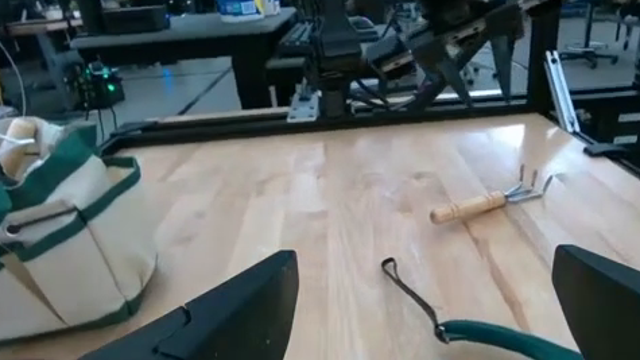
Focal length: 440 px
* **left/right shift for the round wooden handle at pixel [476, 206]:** 9 cm right
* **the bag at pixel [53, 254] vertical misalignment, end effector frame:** 8 cm down
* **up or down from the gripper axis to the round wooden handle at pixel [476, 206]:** down
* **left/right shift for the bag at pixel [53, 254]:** 22 cm left
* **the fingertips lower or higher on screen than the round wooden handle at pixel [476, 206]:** lower
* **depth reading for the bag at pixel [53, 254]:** 27 cm
